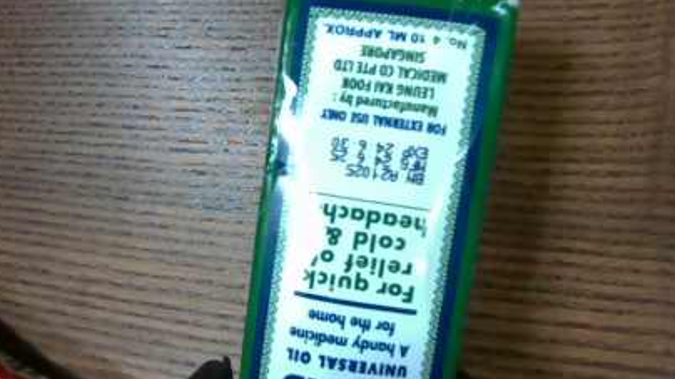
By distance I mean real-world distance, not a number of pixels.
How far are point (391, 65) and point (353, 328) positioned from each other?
0.04m

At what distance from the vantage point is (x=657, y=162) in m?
0.09

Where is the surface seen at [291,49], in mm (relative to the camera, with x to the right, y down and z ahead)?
(-6, -19, 73)

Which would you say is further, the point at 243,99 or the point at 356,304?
the point at 243,99

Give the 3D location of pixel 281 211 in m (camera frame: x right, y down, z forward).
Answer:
(-0.008, 0.003, 0.074)

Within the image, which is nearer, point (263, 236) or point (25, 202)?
point (263, 236)

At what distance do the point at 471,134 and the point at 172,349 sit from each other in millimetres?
80

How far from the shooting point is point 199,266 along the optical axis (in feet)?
0.37

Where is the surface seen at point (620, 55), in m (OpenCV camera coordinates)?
(0.048, -0.023, 0.092)

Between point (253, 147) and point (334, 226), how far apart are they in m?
0.04

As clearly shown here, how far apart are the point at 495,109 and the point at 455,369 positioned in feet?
0.12

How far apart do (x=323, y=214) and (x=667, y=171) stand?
0.06 meters

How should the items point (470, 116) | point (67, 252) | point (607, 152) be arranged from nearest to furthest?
point (470, 116) < point (607, 152) < point (67, 252)

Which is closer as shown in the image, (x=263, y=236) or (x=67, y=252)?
(x=263, y=236)

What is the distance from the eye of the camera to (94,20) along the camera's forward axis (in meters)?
0.12

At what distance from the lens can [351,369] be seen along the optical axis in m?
0.07

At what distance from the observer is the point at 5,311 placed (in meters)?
0.13

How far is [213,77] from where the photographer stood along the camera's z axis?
11.2 cm

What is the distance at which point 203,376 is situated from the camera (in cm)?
8.2

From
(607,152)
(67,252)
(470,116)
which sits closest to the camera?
(470,116)

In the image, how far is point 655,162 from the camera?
91 millimetres

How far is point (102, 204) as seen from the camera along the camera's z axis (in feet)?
0.39

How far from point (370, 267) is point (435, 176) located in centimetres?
1.5
